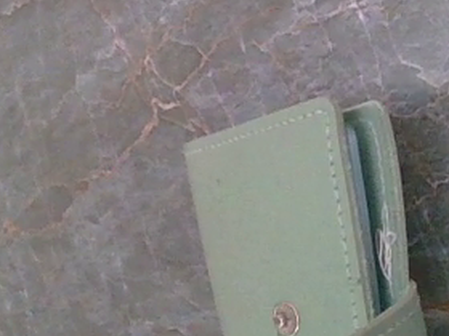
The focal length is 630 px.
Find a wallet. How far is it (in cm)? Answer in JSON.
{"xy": [297, 188], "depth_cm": 14.6}
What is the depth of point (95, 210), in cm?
25.0
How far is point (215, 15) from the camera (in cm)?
19.6
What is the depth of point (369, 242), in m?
0.15
